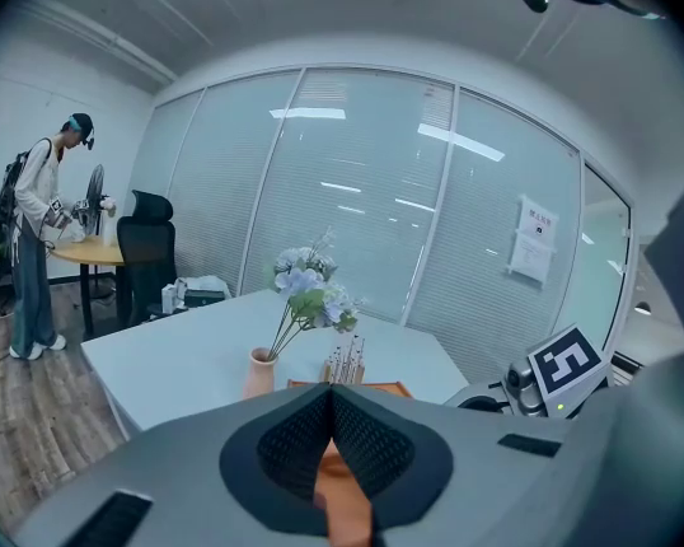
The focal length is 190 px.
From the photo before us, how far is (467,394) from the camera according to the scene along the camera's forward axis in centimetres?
17.7

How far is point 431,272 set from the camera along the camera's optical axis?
1.06 metres

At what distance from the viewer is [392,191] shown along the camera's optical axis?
3.510 ft

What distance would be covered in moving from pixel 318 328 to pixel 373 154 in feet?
3.43

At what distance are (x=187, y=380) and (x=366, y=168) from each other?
1255 millimetres

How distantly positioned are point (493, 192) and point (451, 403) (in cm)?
130.3

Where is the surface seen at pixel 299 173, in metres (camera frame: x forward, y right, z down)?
(1.159, -0.271, -0.652)

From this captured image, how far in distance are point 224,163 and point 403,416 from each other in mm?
1795

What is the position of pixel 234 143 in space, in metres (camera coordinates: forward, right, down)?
(1.241, -0.836, -1.047)

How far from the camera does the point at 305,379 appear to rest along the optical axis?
1.412 ft

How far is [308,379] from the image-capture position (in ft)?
1.42

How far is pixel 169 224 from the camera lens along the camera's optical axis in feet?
3.26

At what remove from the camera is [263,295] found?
0.93 m

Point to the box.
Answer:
(346, 501)

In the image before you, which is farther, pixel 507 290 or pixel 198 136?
pixel 198 136

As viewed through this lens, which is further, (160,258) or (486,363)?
(486,363)

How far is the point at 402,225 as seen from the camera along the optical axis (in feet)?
3.52

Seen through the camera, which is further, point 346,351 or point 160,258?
point 160,258
